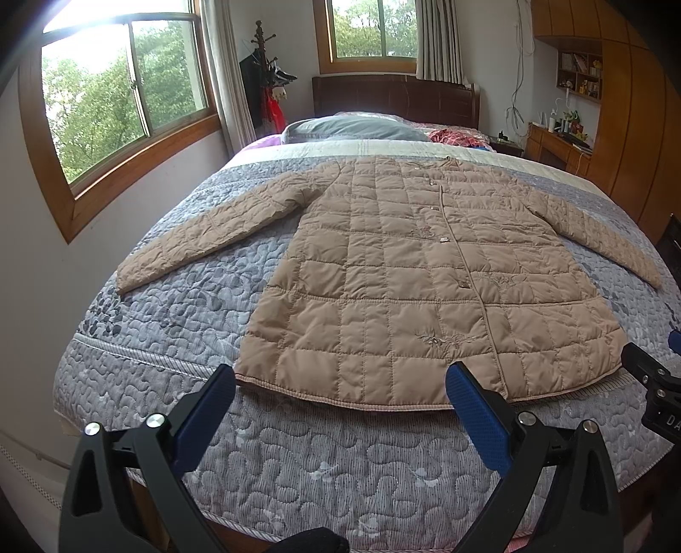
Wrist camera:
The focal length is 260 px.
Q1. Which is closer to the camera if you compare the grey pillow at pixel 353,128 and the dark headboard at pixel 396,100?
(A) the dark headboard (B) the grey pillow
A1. (B)

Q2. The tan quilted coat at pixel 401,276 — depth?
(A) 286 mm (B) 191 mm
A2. (A)

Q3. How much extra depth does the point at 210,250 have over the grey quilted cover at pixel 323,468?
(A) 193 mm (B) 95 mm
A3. (A)

